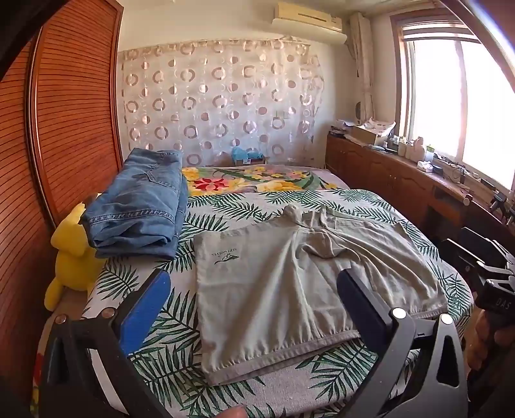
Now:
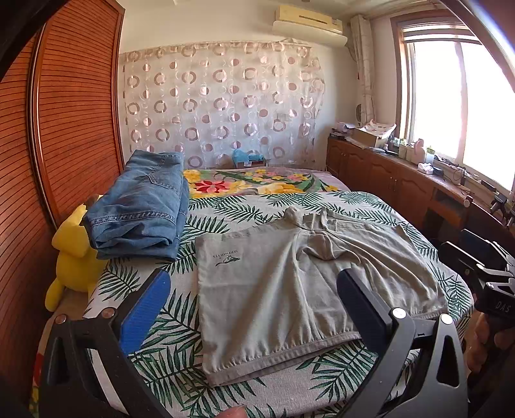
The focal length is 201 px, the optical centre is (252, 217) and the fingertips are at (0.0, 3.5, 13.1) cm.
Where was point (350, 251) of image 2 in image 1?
[349, 249]
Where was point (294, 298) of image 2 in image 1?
[293, 297]
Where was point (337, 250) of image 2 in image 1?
[337, 248]
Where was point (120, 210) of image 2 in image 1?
[119, 209]
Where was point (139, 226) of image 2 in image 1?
[138, 224]
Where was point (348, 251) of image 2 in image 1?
[347, 249]
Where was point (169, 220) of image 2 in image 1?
[167, 218]
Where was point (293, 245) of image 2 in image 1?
[292, 243]
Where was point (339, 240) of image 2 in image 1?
[338, 238]
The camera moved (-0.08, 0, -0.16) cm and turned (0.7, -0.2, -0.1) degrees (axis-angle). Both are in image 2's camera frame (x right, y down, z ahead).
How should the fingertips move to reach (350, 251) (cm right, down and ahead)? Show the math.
Match in image 1: (349, 249)
Lens distortion: too large to triangulate
Estimated depth ≈ 29.8 cm
Right of the camera ≈ 16.0 cm
Down from the camera ≈ 5.7 cm
From the fingertips = (right, down, depth) − fingertips = (16.0, 5.7, 29.8) − (0.0, 3.5, 13.1) = (16.0, 2.2, 16.7) cm
Between the fingers? no
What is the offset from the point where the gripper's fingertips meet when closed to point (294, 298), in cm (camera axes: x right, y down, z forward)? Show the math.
Match in image 1: (293, 297)
Lens distortion: small
With the camera's turn undone = (293, 297) rotated by (-0.7, 0.2, 0.1) degrees = (294, 300)
Parallax in y = 300 − 298 = 2 px, too small to triangulate
Estimated depth ≈ 23.0 cm
Right of the camera ≈ 5.1 cm
Down from the camera ≈ 10.1 cm
From the fingertips = (right, down, depth) − fingertips = (5.1, 10.1, 23.0) − (0.0, 3.5, 13.1) = (5.1, 6.6, 9.9) cm
Between the fingers? no
